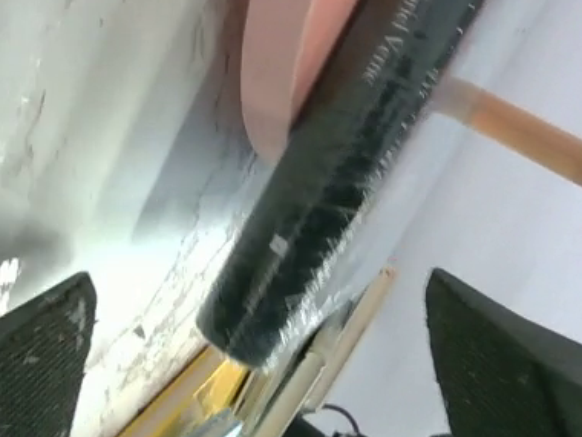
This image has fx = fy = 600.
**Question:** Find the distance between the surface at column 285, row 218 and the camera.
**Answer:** ~15 cm.

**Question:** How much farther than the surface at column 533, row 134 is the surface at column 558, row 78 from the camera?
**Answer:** ~39 cm.

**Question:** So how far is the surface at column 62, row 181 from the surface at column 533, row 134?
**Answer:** ~39 cm.

